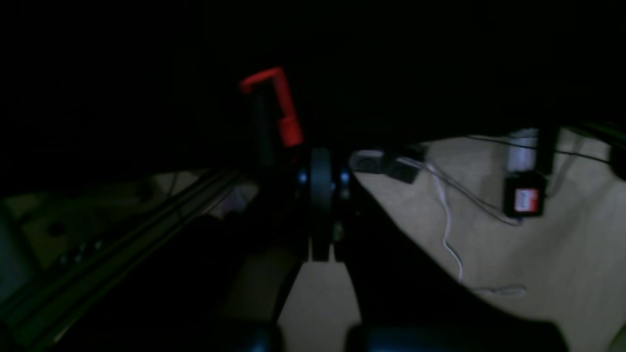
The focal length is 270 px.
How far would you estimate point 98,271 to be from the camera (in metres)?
0.382

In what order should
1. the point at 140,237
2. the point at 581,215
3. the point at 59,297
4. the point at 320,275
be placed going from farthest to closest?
the point at 320,275 > the point at 581,215 > the point at 140,237 > the point at 59,297

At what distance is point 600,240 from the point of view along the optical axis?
2.982 ft

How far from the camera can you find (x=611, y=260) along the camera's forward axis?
0.923 metres

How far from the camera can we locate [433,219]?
1.023 meters

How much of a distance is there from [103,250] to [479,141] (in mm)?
1017

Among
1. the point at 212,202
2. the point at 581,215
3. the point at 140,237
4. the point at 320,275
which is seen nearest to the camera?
the point at 140,237

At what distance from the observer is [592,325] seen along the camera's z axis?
1.023 m

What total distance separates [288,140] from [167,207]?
0.450 metres

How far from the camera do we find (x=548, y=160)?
0.801 metres

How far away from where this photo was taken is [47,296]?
1.140ft

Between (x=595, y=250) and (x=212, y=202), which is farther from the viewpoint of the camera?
(x=595, y=250)

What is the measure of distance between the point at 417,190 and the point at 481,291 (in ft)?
1.724

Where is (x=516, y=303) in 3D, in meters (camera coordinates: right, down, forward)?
(0.811, 0.511, 1.071)

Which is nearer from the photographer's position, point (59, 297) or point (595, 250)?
point (59, 297)

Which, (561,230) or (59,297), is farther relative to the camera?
(561,230)

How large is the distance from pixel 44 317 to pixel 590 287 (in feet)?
5.027

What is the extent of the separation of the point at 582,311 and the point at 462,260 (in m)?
0.491

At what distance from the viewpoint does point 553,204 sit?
2.964 feet

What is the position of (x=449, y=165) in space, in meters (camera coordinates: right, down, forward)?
(0.468, -0.044, 0.939)

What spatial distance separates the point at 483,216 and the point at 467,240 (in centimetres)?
11.5

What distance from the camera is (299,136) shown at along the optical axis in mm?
198

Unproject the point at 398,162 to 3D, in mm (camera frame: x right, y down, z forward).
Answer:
(279, -55, 911)
